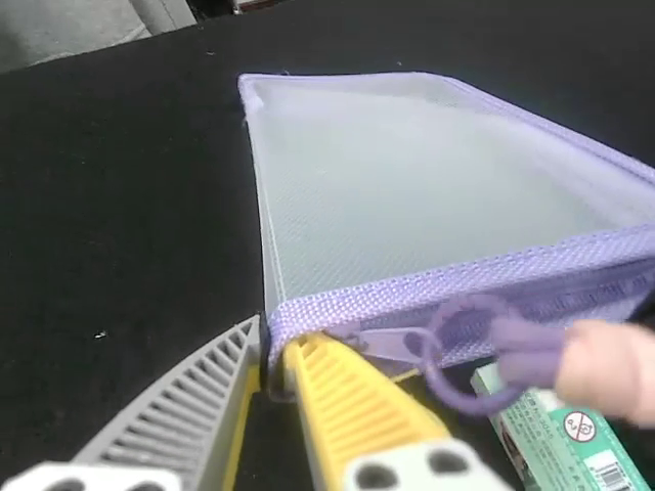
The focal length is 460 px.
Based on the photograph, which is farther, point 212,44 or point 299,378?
point 212,44

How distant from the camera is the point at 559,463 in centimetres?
13.9

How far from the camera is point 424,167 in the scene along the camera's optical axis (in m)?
0.23

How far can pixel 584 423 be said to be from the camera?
141 mm

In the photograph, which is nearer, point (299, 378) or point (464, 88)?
point (299, 378)

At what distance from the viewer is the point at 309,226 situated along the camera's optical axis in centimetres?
19.9

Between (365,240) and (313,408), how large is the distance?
0.10m

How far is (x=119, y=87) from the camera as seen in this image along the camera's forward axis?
1.012 ft

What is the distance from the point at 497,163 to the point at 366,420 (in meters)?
0.18

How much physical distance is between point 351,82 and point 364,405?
0.783 ft

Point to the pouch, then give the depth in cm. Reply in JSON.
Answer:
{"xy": [409, 195], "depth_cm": 21.4}

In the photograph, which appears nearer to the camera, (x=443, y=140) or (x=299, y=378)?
(x=299, y=378)

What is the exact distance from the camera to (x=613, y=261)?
0.431 ft

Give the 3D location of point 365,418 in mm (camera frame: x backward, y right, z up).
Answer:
(-89, 10, -34)

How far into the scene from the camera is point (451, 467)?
0.07 m

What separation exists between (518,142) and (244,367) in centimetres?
19.8

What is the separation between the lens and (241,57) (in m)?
0.32

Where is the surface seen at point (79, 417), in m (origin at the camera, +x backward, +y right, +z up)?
(-0.194, -0.098, -0.074)
